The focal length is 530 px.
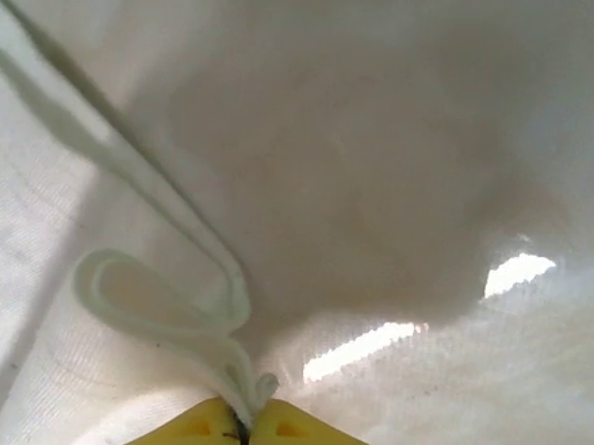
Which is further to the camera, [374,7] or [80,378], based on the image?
[80,378]

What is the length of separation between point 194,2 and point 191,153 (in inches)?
0.99

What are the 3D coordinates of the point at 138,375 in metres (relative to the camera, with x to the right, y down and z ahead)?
(-0.036, 0.035, 0.119)

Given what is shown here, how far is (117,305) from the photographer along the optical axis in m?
0.114

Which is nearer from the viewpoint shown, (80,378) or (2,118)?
(2,118)

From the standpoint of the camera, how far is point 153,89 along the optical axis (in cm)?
8.9

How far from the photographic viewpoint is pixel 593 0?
68mm

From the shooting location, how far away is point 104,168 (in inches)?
3.91

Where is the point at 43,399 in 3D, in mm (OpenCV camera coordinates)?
(-68, 48, 136)

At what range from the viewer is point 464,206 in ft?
0.278

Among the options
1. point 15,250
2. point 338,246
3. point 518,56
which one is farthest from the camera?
point 15,250

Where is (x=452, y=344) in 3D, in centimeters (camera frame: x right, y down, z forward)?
(2.8, 2.2, 9.8)

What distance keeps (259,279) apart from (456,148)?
4.4cm

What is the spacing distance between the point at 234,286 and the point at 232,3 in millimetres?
51

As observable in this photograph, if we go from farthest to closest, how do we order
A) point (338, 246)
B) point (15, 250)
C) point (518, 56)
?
point (15, 250), point (338, 246), point (518, 56)

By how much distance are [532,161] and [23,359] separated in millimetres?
127

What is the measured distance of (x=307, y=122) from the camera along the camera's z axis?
0.279 feet

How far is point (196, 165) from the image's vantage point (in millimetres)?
94

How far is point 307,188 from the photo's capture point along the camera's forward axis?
91mm

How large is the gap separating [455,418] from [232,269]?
0.052m

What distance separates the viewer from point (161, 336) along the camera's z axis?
0.365ft

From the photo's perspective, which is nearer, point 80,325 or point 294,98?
point 294,98
